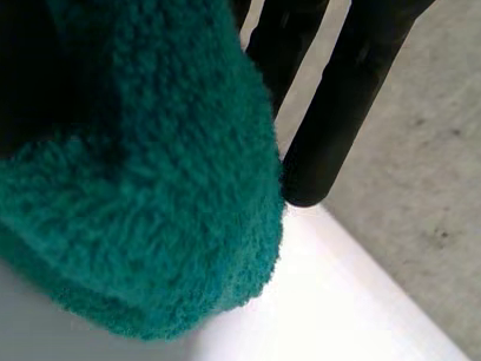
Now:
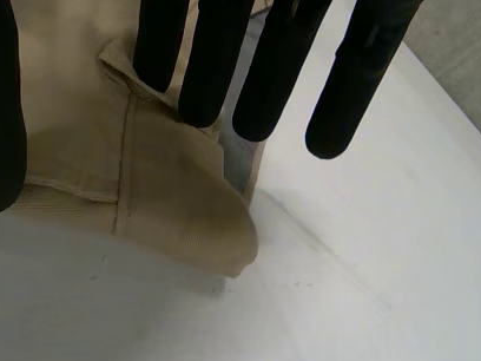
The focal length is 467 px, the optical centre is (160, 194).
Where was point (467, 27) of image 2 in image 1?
[297, 110]
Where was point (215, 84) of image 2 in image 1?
moved
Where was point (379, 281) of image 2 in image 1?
out of view
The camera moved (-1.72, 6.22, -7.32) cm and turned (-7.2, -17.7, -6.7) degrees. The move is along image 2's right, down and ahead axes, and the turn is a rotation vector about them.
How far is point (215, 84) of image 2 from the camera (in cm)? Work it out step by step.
In image 1: it moved, so can't triangulate
Depth by eye ≈ 14.0 cm
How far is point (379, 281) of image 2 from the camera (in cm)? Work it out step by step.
In image 1: out of view, so can't triangulate
Depth by eye ≈ 20.5 cm
